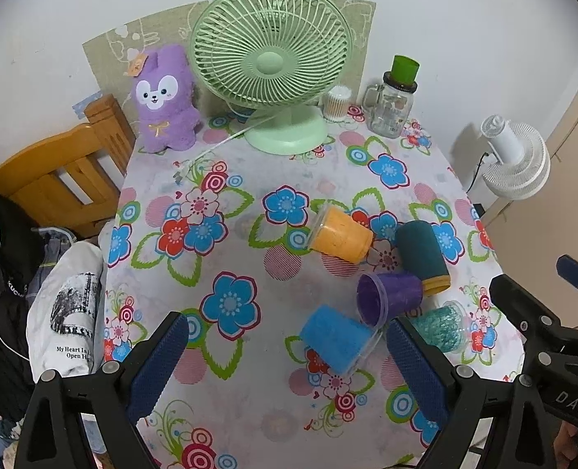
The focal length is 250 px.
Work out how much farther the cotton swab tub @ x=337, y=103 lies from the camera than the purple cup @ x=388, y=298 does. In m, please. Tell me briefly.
0.217m.

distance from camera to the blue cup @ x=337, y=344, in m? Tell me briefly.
It's roughly 0.260m from the lens.

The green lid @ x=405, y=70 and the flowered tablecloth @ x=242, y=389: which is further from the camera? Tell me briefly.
The farther one is the green lid.

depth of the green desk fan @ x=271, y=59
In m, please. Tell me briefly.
0.260m from the camera.

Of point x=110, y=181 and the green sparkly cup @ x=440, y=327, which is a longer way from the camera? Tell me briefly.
Point x=110, y=181 sits farther back.

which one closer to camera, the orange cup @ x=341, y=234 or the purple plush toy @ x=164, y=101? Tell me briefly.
Should be the orange cup.

